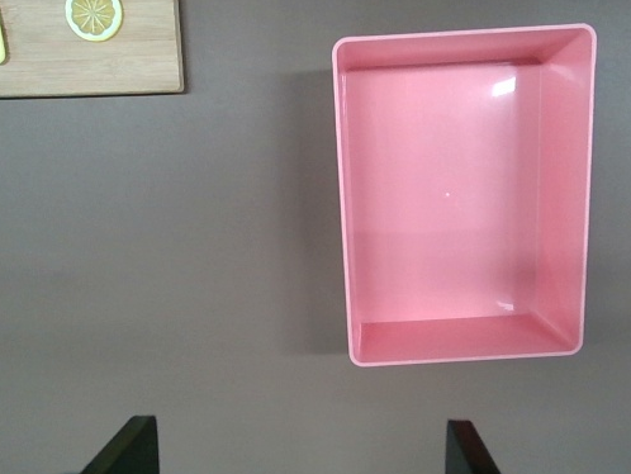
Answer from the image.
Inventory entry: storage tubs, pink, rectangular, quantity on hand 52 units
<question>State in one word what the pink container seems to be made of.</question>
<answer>Plastic</answer>
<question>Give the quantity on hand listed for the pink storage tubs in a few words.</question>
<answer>52 units</answer>
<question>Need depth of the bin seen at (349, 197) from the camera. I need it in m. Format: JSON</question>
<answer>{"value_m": 0.520}</answer>
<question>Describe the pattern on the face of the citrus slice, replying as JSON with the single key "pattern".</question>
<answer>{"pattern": "segments radiating from the center"}</answer>
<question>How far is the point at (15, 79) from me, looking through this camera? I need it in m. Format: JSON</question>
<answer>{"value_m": 0.555}</answer>
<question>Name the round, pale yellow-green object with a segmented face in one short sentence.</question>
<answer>It is a citrus slice, such as lemon or lime.</answer>
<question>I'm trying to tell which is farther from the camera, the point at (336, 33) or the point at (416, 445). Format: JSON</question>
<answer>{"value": "point at (416, 445)"}</answer>
